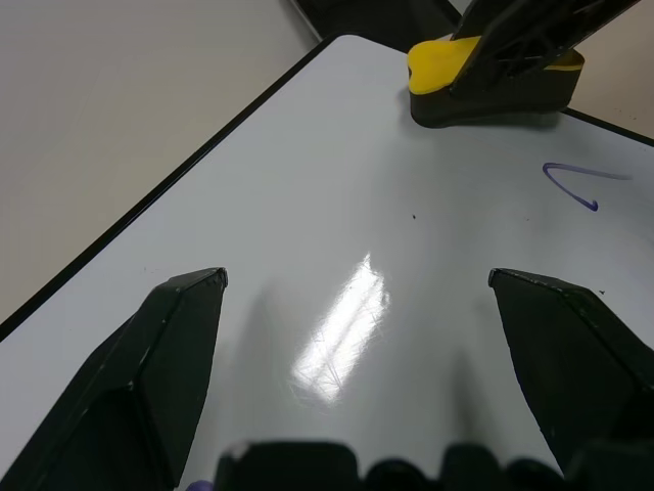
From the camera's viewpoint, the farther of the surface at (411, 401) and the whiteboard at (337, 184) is the whiteboard at (337, 184).
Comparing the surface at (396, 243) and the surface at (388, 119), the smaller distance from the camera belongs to the surface at (396, 243).
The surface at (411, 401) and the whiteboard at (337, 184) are 0.084 m apart.
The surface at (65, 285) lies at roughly 0.125 m from the camera.
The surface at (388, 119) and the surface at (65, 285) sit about 0.143 m from each other.
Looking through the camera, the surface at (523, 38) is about 0.134 m away.
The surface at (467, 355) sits 0.118 m from the camera.
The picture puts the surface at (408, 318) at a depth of 0.126 m.
